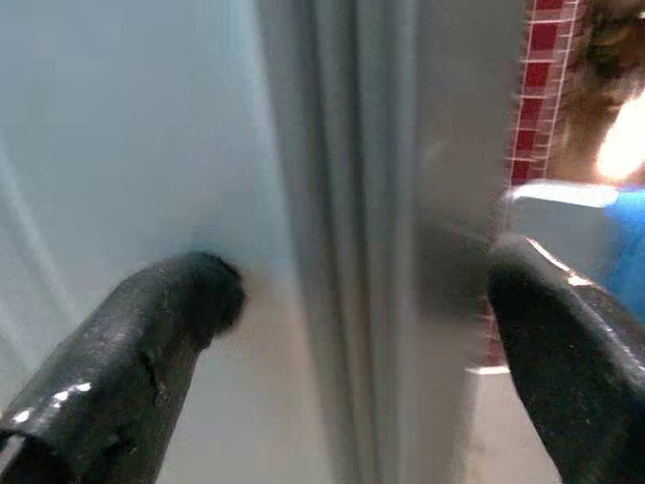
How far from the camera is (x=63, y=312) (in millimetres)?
118

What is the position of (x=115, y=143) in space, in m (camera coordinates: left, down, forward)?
(0.044, -0.021, 0.088)

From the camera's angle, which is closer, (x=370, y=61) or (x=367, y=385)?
(x=370, y=61)

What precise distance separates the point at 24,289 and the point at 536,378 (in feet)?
0.438

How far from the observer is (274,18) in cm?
7.0

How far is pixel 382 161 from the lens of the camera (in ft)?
0.271

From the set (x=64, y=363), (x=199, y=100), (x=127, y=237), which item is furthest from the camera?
(x=127, y=237)

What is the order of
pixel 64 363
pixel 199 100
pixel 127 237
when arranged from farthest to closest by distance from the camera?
pixel 127 237, pixel 199 100, pixel 64 363

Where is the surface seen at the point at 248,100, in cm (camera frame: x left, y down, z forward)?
(1.4, -2.6, 7.6)

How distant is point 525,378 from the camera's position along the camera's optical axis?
0.273 ft

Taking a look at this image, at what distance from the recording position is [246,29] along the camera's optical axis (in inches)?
2.78

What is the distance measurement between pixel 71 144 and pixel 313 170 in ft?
0.181

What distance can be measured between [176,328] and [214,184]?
3.1 cm

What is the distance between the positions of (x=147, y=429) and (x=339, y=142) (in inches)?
2.37

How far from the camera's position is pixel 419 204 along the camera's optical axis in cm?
8.5

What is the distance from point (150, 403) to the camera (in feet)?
0.213

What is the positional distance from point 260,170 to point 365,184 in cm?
2.2

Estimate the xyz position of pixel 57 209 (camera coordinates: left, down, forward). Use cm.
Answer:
(6.5, -0.8, 10.1)

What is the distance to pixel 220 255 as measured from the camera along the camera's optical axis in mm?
95

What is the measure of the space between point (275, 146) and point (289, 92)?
0.010 meters

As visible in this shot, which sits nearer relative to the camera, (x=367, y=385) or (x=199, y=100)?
(x=199, y=100)

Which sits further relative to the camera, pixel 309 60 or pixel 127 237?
pixel 127 237

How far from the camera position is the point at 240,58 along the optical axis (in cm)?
7.3
